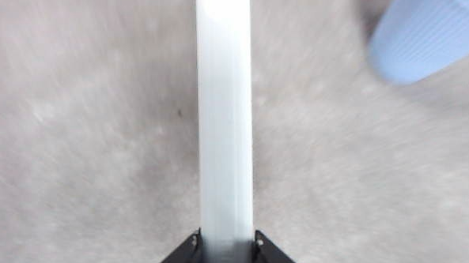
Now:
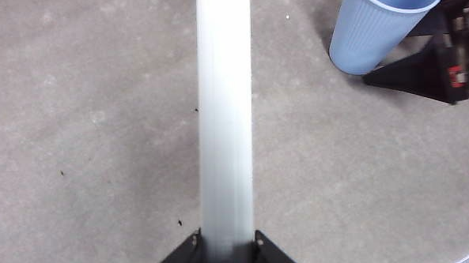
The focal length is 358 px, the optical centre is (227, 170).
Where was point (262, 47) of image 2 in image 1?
[279, 30]
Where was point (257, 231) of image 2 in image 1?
on the gripper
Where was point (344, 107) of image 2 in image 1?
[379, 129]
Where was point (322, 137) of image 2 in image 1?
[343, 169]
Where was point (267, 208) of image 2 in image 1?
hidden
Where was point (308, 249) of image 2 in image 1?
out of view
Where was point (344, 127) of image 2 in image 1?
[375, 158]
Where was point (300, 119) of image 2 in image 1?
[316, 140]
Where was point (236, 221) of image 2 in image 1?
moved
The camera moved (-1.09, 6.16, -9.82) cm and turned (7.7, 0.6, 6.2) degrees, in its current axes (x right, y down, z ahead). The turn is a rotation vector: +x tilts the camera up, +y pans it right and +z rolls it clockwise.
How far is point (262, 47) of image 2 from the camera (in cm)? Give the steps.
In image 1: (279, 30)
Lens distortion: small
With the camera's turn undone = (279, 30) rotated by (-7.7, -0.6, -6.2) degrees = (261, 79)
Parallax in y = 79 - 47 = 32 px
Pixels from centre = 79 - 170 = -91 px
Depth = (focal length * move down - pixels from centre * move ahead) / parallax = (358 * 6.16 - (-91) * (-9.82)) / 32 = (2205.28 - 893.62) / 32 = 1311.66 / 32 = 41.0 cm
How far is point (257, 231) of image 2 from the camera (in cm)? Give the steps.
In image 1: it moves with the camera, so can't triangulate
Estimated depth: about 13.1 cm
